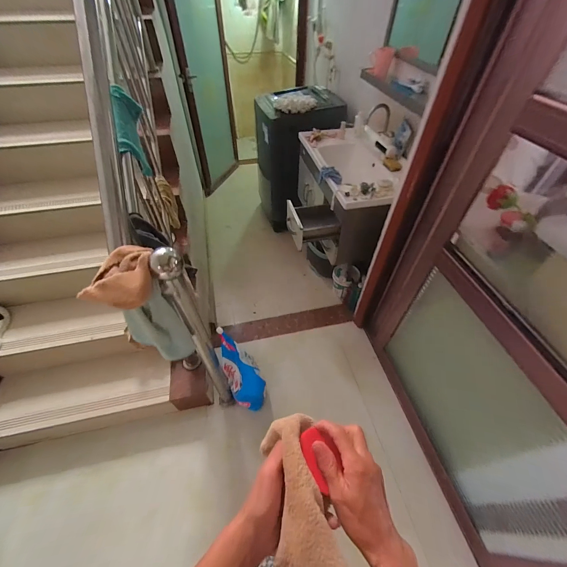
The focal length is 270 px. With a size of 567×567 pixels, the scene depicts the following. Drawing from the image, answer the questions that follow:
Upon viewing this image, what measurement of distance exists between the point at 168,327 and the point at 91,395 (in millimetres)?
877

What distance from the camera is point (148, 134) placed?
48.85 inches

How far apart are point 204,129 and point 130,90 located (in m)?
1.412

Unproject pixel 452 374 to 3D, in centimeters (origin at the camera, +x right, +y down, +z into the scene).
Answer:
(67.5, 36.5, 108.8)

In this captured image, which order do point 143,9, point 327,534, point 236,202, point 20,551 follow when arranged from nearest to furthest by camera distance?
1. point 327,534
2. point 20,551
3. point 143,9
4. point 236,202

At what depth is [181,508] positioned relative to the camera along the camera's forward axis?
1174 mm

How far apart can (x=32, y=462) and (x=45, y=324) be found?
620 mm

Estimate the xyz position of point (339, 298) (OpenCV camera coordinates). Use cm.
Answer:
(37.1, 10.2, 180.3)

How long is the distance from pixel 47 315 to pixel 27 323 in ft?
0.277

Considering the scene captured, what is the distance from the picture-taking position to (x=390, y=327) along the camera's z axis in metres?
1.345

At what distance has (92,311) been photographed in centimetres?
162.8

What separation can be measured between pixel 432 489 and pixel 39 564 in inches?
59.63

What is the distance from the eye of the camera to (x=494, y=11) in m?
0.633

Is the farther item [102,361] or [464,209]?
[102,361]

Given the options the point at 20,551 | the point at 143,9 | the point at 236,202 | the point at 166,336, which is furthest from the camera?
the point at 236,202

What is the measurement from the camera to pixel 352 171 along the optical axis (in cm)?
159.1

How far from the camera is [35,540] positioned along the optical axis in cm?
101.1

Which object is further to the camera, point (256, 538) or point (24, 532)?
point (24, 532)

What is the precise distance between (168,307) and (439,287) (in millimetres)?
930

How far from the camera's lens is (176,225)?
134.3 centimetres

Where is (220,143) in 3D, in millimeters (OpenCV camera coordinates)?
(-584, -1295, 2517)

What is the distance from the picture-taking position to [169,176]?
1.448 meters

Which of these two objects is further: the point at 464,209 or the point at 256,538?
the point at 464,209
